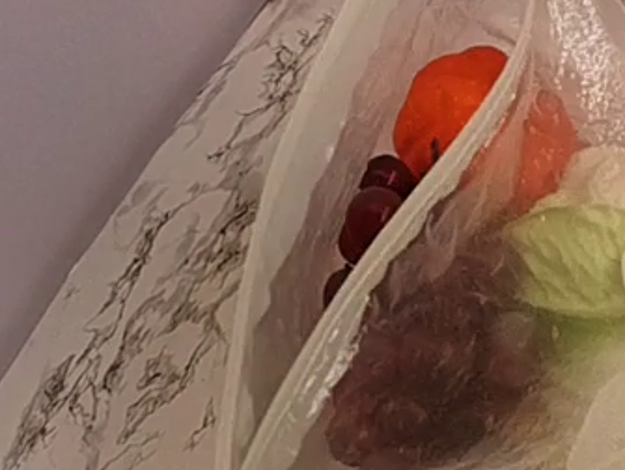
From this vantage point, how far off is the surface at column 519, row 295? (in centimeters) Measured from the camera, the surface at column 519, row 295 is 16.8 cm away.
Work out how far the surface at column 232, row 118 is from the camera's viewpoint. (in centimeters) The camera sees the surface at column 232, row 118 at a depth of 56.0 cm.
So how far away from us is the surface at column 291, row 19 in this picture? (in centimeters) From the lens, the surface at column 291, row 19 is about 62.5 cm away.
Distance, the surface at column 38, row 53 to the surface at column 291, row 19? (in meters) The 3D distance between the surface at column 38, row 53 and the surface at column 291, row 19 comes to 0.262 m.
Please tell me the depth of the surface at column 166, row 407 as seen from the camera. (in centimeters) Measured from the camera, the surface at column 166, row 407 is 39.7 cm away.
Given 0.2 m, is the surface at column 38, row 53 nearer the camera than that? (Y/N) N
